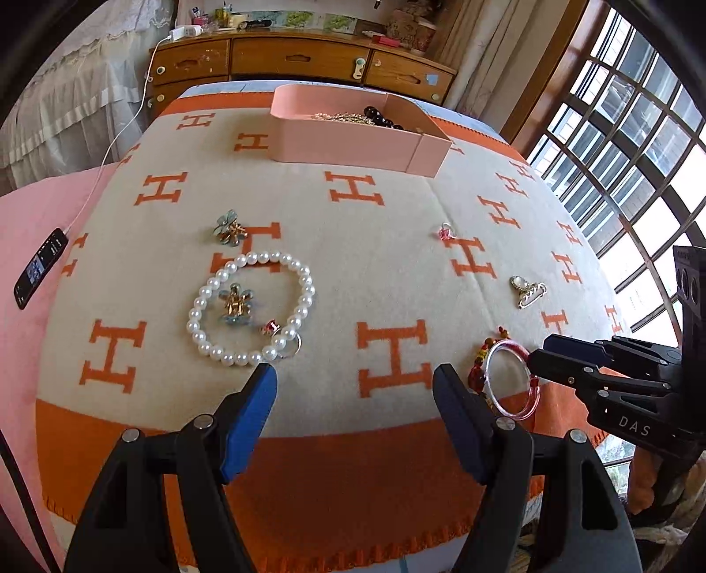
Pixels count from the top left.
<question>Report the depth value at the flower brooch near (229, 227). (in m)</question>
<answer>Approx. 0.161 meters.</answer>
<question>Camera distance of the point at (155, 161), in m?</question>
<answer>Approx. 0.197 meters.</answer>
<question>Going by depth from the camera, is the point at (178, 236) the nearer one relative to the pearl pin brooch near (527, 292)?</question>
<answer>Yes.</answer>
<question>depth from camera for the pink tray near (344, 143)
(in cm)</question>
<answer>Approx. 21.7 centimeters.</answer>
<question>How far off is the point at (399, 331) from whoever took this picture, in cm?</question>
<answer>Approx. 16.2 centimeters.</answer>
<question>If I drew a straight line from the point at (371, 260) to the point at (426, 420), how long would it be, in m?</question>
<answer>Approx. 0.109 meters.</answer>
